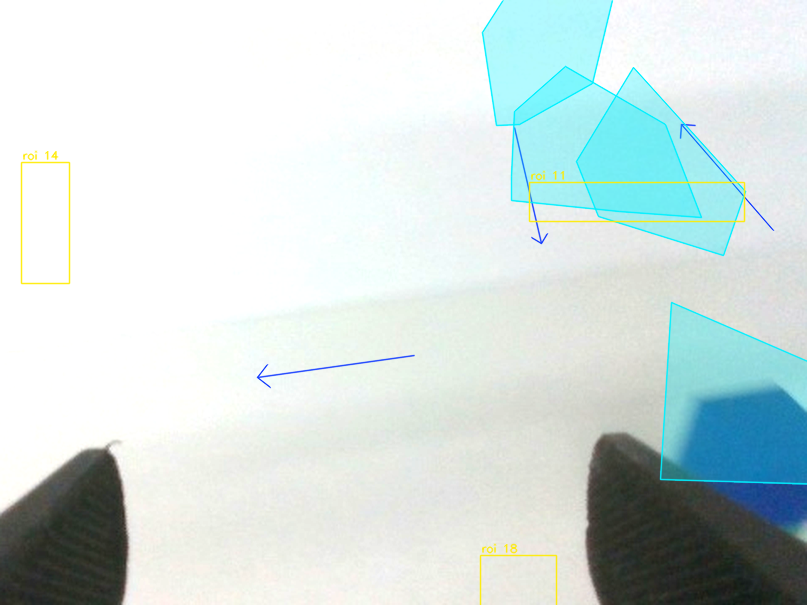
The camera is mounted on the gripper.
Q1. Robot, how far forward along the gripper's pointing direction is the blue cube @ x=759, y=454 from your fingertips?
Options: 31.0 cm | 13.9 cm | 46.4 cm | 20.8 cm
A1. 20.8 cm

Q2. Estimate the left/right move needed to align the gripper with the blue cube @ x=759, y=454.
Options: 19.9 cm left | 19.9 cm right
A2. 19.9 cm right

